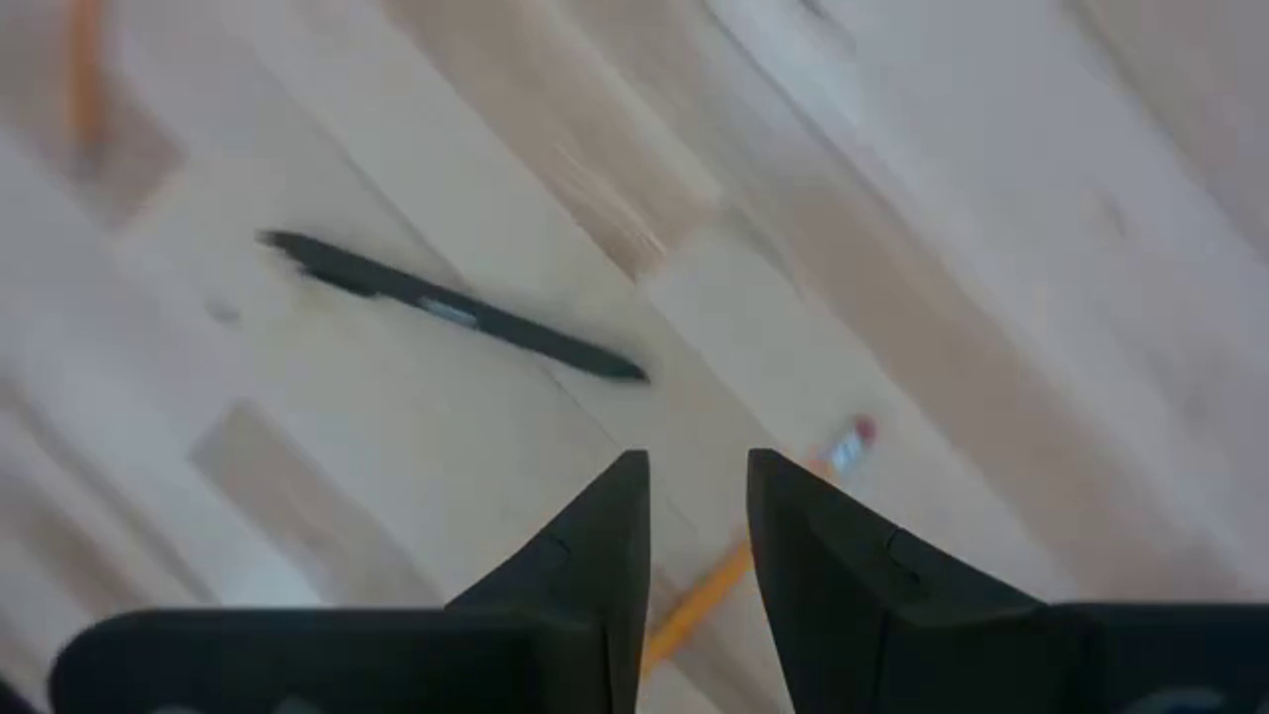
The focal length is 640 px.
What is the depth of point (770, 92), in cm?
20.6
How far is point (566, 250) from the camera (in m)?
0.221
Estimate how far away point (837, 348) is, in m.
0.216
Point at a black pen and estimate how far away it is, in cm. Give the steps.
Pixel: (332, 266)
Edge pixels: (264, 240), (646, 379)
Size in pixels = √((646 − 264)² + (379 − 240)²) = 407 px
Real size ≈ 14.7 cm
Depth = focal length × real size ÷ size in pixels = 640 × 14.7 ÷ 407 = 23.1 cm
